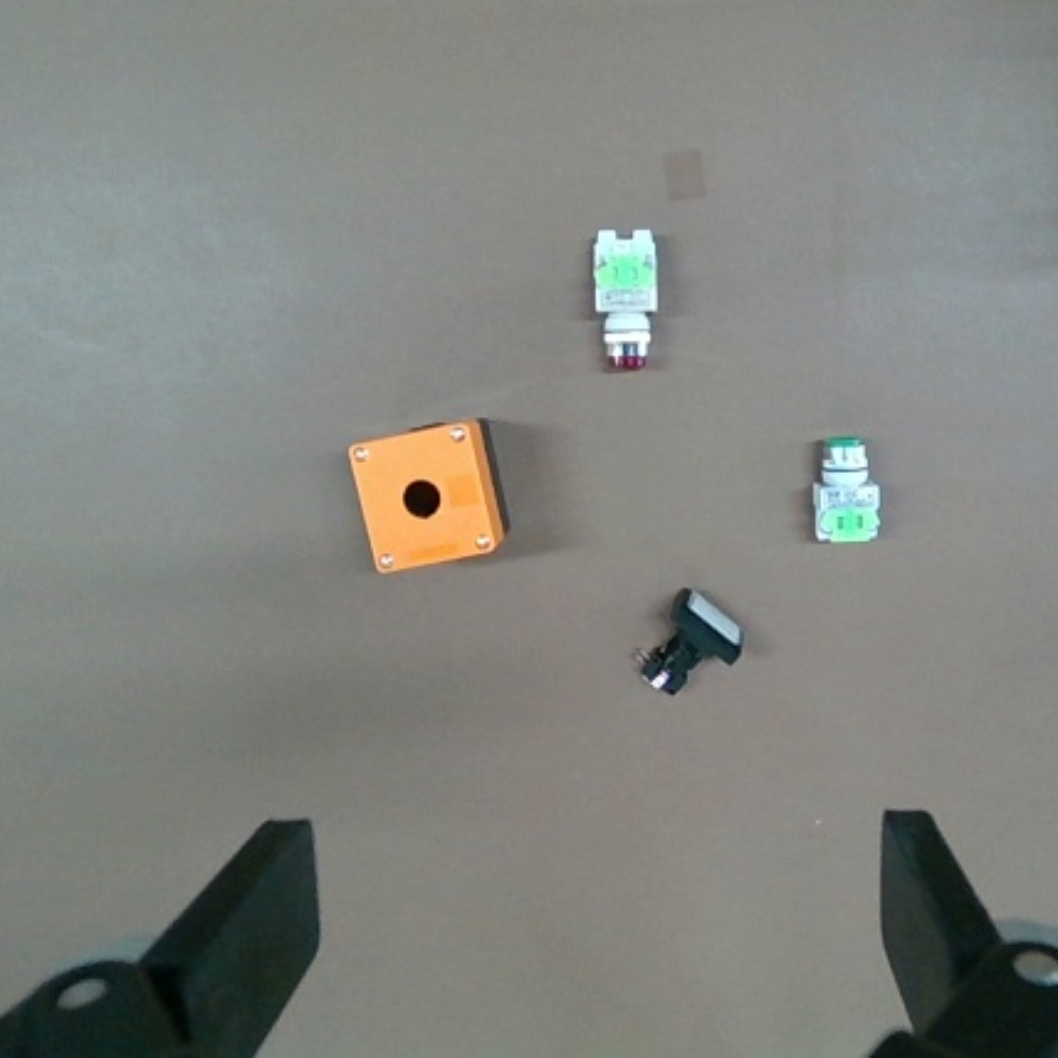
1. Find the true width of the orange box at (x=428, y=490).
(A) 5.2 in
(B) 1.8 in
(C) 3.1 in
(C)
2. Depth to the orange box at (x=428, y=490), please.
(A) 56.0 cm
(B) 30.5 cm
(A)
